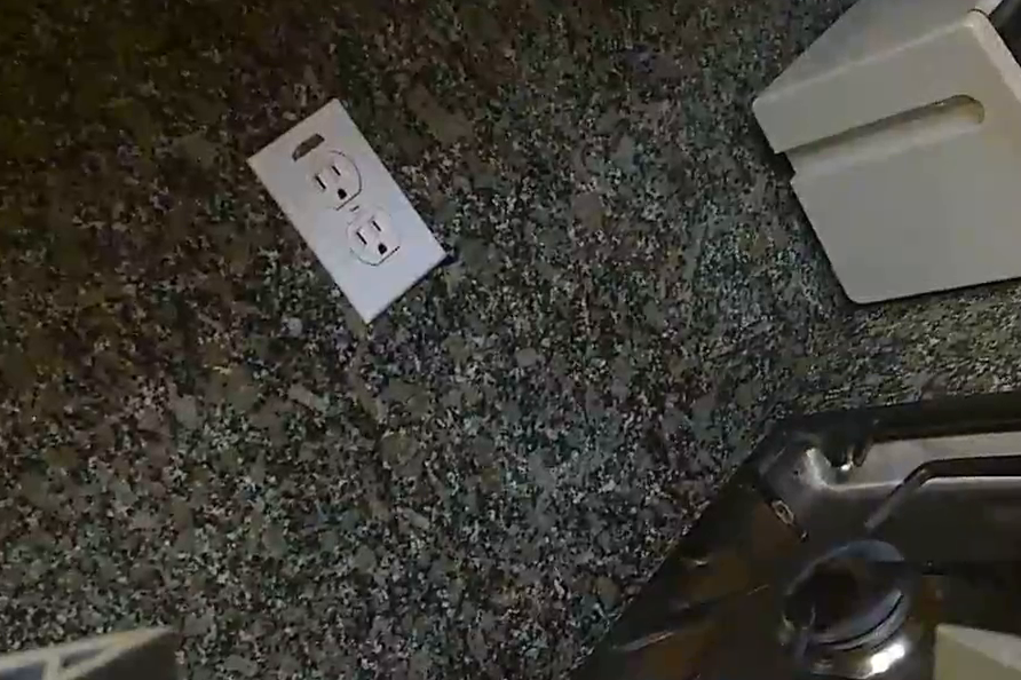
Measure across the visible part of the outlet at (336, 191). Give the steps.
True size: about 11.0 cm
Edges: (291, 128), (405, 287)
Size in pixels = sqrt((405 - 291)^2 + (287 - 128)^2) = 196 px
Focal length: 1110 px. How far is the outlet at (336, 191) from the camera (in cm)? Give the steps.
Depth = focal length * true size / size in pixels = 1110 * 11.0 / 196 = 62.3 cm
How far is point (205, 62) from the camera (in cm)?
59.3
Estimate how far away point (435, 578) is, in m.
0.64
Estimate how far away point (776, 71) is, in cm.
85.6
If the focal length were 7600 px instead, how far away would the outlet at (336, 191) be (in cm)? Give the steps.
Depth = focal length * true size / size in pixels = 7600 * 11.0 / 196 = 426.5 cm
